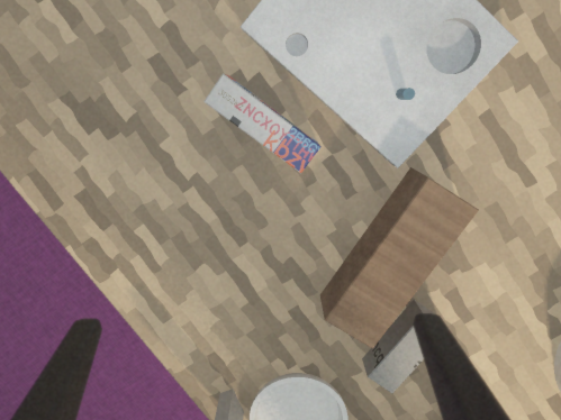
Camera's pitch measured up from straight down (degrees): 14
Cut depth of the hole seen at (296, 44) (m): 0.007
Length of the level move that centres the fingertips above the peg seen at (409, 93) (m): 0.097
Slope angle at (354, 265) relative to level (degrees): 90
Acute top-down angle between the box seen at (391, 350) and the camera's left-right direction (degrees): 54
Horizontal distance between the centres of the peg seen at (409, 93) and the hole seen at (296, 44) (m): 0.076
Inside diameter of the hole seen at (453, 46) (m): 0.034
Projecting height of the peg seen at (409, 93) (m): 0.018
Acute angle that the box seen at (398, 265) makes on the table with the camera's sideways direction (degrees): 58
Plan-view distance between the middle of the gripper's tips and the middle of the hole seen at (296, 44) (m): 0.083
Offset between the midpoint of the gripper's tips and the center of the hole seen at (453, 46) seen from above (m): 0.140
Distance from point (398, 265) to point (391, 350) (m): 0.075
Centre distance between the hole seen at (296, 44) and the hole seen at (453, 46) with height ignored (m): 0.100
